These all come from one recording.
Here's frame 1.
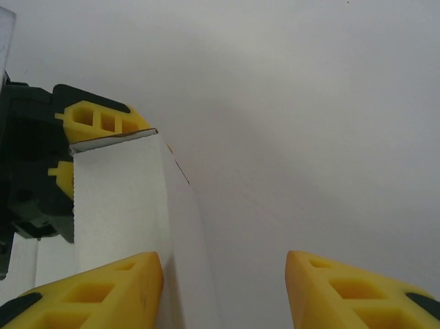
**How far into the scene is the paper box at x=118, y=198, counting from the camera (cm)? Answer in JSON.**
{"answer_cm": 11.3}

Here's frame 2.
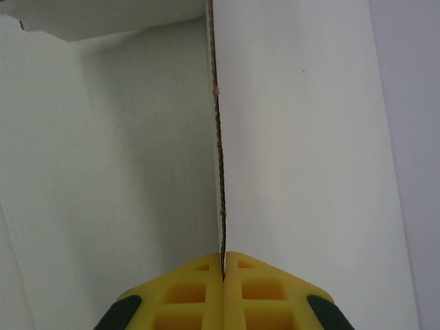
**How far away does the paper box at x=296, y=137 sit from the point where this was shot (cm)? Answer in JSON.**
{"answer_cm": 28.4}

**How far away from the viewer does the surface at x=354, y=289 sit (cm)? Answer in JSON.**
{"answer_cm": 34.6}

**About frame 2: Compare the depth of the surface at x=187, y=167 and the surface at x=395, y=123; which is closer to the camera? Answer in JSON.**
{"answer": "surface at x=187, y=167"}

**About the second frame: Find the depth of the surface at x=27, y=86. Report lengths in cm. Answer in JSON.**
{"answer_cm": 14.2}

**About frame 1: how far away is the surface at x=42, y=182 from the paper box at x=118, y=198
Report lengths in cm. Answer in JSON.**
{"answer_cm": 3.5}

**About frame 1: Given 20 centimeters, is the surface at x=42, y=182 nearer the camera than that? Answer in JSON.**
{"answer": true}

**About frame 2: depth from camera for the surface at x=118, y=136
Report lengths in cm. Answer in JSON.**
{"answer_cm": 17.0}

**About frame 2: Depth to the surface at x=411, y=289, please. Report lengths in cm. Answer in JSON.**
{"answer_cm": 47.2}

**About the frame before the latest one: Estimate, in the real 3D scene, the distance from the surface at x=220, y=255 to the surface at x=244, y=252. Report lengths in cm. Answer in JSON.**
{"answer_cm": 1.7}

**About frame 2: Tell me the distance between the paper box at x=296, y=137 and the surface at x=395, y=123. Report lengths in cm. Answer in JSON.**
{"answer_cm": 25.5}

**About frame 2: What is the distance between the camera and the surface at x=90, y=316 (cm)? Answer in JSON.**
{"answer_cm": 15.6}

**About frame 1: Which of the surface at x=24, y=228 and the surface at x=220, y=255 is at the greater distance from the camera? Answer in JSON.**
{"answer": "surface at x=220, y=255"}

